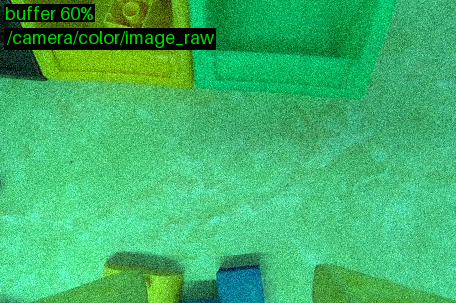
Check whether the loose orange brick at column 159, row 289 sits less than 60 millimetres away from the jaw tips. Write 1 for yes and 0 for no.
0
